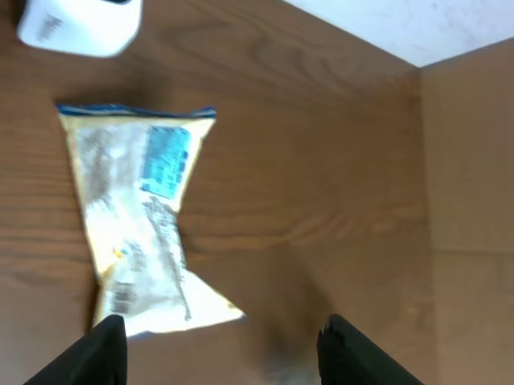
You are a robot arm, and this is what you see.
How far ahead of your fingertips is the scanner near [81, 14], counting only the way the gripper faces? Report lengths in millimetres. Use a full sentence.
The axial distance from the jaws to the scanner near [81, 14] is 252 millimetres.
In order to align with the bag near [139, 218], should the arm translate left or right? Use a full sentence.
The bag near [139, 218] is positioned to the gripper's left.
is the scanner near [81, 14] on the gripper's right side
no
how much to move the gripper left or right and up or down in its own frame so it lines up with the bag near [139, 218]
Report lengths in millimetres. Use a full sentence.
The sideways and vertical offset from the gripper's axis to the bag near [139, 218] is 66 millimetres to the left and 82 millimetres down.
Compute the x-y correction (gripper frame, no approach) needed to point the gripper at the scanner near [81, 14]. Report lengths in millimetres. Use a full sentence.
The alignment correction needed for the scanner near [81, 14] in gripper coordinates is 105 millimetres to the left and 71 millimetres up.
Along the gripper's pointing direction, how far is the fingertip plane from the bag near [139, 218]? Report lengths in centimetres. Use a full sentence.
Along the tool axis, the bag near [139, 218] sits beyond the tool tip by 21.0 centimetres.
